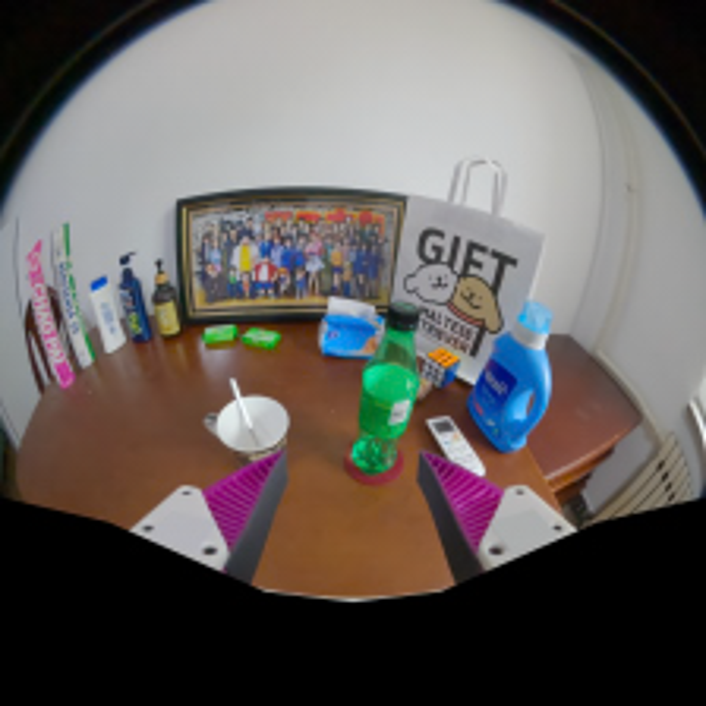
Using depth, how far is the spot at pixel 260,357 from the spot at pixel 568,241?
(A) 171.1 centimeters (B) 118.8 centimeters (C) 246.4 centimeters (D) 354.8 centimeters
B
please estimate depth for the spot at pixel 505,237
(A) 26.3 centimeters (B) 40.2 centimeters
B
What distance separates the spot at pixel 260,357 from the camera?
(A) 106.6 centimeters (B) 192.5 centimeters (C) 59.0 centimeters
C
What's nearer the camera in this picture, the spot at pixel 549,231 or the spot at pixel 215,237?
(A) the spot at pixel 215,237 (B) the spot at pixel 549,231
A
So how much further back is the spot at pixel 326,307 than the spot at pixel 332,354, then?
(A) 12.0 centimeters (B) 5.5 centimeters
A
